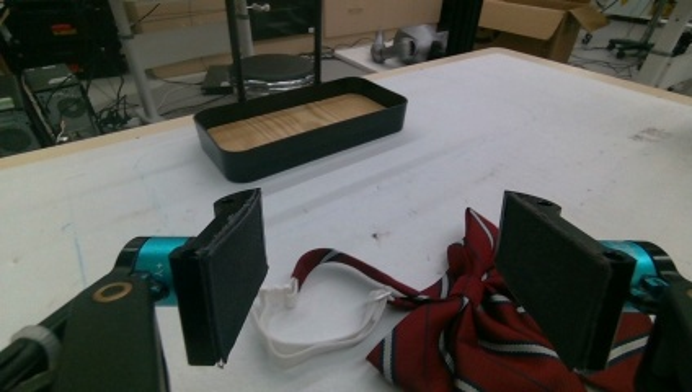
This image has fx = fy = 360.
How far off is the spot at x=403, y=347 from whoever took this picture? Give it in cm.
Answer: 16.6
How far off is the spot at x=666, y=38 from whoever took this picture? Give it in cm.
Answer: 152.5
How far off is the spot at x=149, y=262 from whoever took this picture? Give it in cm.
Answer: 7.5
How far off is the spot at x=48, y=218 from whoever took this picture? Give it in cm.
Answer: 25.5
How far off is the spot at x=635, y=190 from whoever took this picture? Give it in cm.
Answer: 29.8
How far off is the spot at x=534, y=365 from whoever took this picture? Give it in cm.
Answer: 16.4
